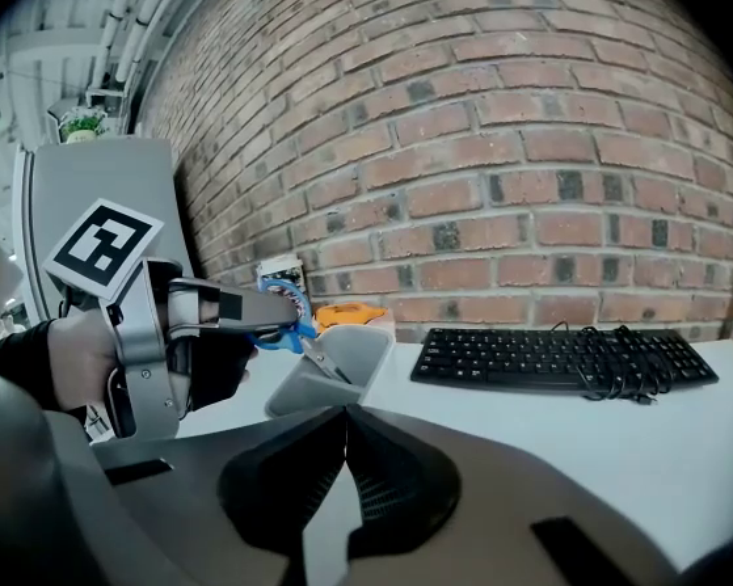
### Distance of the container at pixel (358, 345) relative to the scissors at pixel (285, 333) in millimetres? Number only.
87

### Depth estimate for the point at (252, 412), please. Answer in millimetres. Number only.
215

### depth of the scissors at pixel (285, 333)
Answer in millimetres. Number only.
169

### camera to the point at (435, 387) longer than camera to the point at (358, 393)?
Yes

### Farther one, the point at (428, 306) or the point at (527, 357)?
point at (428, 306)

